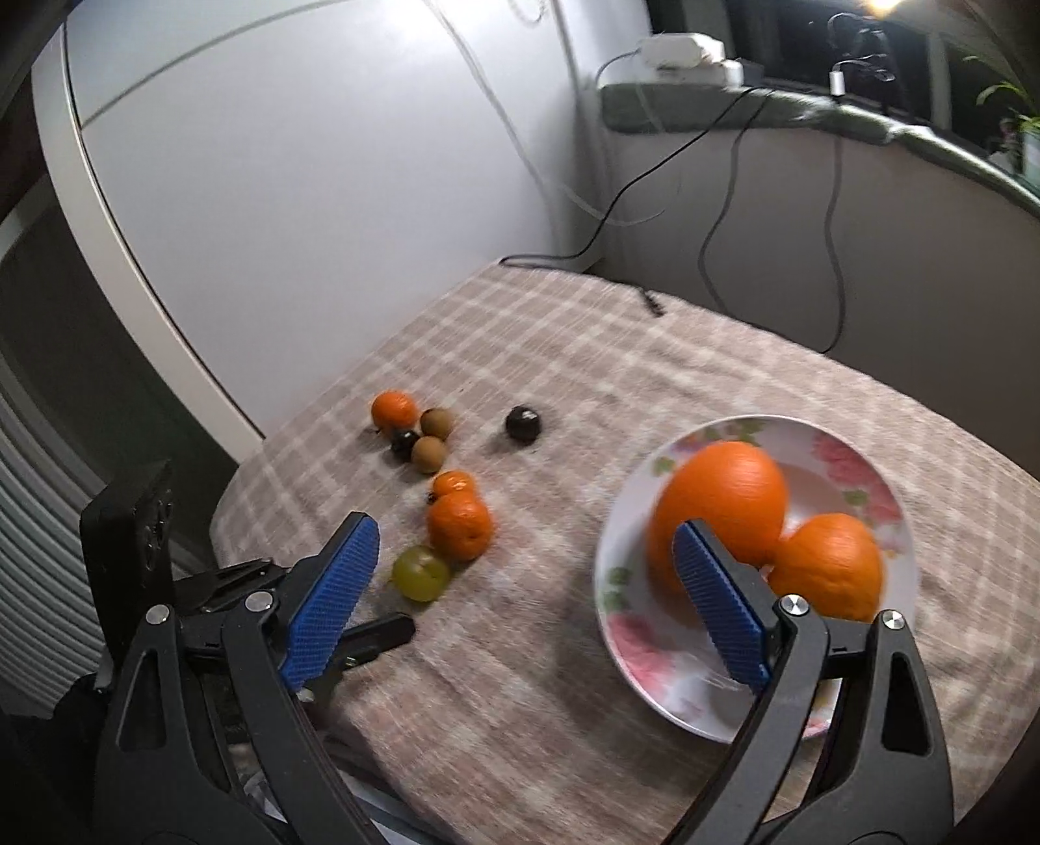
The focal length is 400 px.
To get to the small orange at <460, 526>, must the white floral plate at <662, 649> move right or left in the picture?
left

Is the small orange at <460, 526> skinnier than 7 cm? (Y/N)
Y

